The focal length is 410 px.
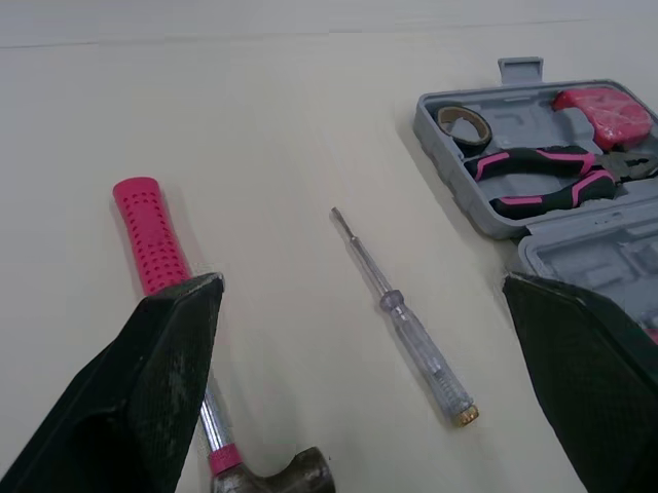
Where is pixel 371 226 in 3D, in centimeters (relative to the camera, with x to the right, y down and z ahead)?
(2.4, -1.2, 23.1)

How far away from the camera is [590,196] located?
0.258m

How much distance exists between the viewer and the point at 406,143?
0.899ft

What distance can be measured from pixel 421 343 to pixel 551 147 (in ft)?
0.587

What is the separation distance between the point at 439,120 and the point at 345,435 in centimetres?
20.9

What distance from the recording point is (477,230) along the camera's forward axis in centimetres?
24.2

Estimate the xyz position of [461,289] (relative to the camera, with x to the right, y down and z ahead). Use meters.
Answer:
(0.070, 0.023, 0.218)

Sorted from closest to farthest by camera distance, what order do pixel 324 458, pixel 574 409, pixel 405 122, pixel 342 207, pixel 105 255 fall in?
pixel 574 409, pixel 324 458, pixel 105 255, pixel 342 207, pixel 405 122

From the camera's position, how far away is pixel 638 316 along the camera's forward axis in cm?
21.9

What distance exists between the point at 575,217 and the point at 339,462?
194mm

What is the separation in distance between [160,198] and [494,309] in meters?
0.185

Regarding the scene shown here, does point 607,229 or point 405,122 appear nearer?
point 607,229

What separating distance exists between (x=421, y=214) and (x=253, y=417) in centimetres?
14.5

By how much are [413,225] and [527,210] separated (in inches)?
2.74

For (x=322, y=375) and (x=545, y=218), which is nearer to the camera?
(x=322, y=375)

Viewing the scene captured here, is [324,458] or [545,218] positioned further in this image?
[545,218]

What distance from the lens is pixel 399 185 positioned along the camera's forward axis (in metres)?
0.252

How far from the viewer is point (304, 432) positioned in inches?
6.65

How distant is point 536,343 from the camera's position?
0.087 m

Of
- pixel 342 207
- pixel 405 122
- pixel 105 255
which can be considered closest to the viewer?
pixel 105 255

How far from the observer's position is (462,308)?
0.695 ft

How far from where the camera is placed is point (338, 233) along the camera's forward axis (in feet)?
0.739

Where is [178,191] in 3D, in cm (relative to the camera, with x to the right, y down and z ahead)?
(-8.5, -3.1, 22.5)
